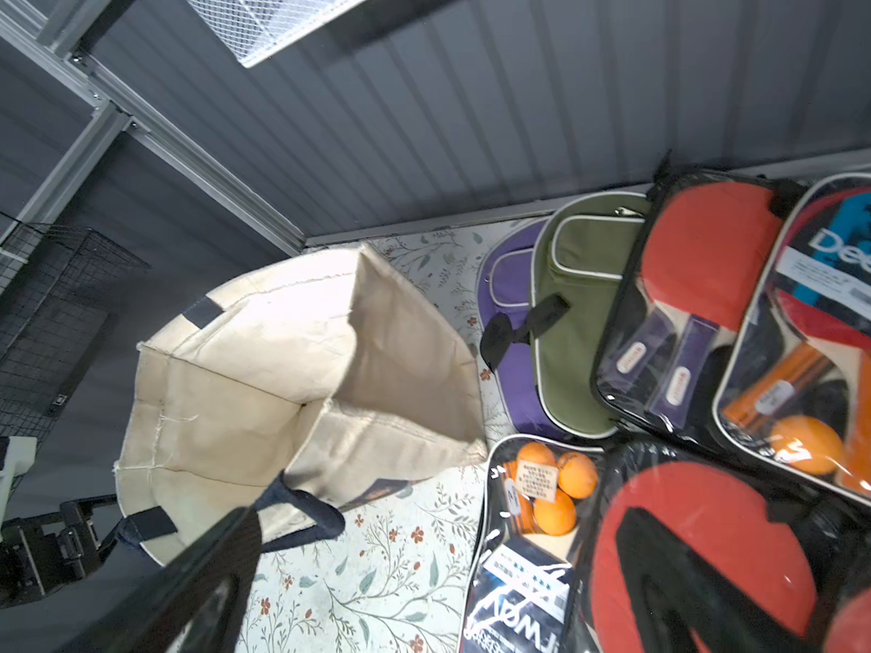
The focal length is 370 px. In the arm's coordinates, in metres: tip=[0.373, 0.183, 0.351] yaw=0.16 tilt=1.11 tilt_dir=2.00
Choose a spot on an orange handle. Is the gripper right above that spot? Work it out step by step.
Orange handle: at (805, 363)
Going straight down, the gripper lands at: (604, 563)
Offset right in the image: about 0.185 m
Offset up in the image: about 0.129 m
Image right, in the arm's axes = (cos(yaw), sin(yaw)) = (cos(0.16), sin(0.16)) = (0.987, 0.159)
Image up, in the arm's axes = (-sin(yaw), cos(yaw)) = (-0.159, 0.987)
Move = offset right * image right + offset up * image up = 0.185 * (0.987, 0.159) + 0.129 * (-0.159, 0.987) = (0.162, 0.157) m
New position = tip + move = (0.373, 0.183) + (0.162, 0.157) = (0.535, 0.340) m
Distance to move = sqrt(0.162^2 + 0.157^2) = 0.226 m
Lined up (within 0.02 m)? 0.226 >= 0.02, so no
